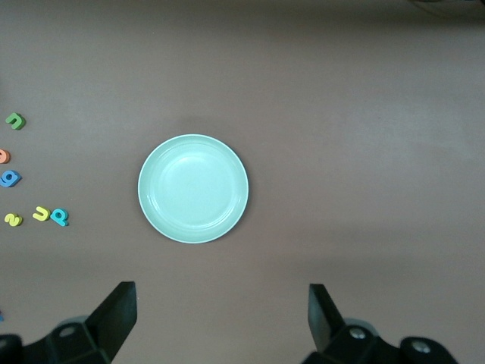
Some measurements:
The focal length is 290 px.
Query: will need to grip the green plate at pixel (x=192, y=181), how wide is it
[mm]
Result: About 200 millimetres, judging by the image.
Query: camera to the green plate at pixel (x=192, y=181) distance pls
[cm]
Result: Roughly 54.9 centimetres from the viewpoint.
